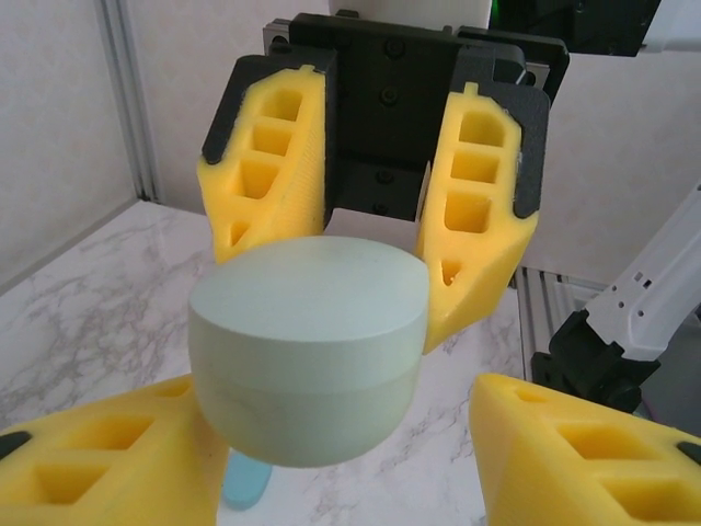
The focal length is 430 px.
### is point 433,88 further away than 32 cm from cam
No.

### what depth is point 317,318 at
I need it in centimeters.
Approx. 5.9 cm.

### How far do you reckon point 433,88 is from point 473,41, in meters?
Approx. 0.017 m.

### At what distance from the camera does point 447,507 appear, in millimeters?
Approx. 410 mm.

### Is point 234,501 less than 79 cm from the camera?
Yes.

